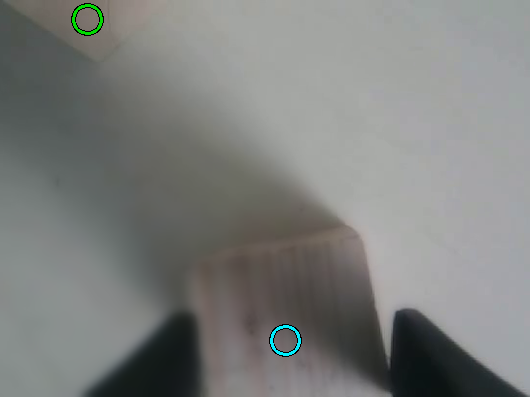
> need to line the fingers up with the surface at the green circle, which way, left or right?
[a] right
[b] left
b
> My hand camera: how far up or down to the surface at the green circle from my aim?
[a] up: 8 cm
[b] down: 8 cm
a
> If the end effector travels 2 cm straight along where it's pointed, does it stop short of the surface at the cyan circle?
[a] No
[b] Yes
a
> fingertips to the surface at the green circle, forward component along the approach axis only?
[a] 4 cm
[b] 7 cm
b
